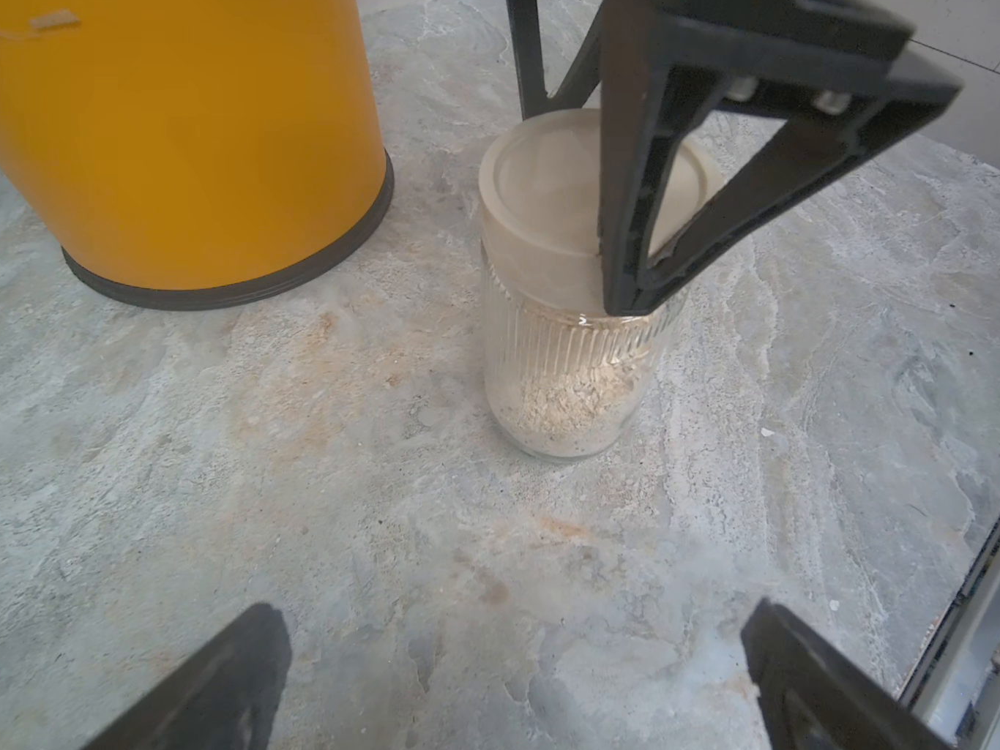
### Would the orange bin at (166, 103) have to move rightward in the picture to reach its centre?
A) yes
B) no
A

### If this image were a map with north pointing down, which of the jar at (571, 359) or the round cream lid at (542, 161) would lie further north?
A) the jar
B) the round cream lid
A

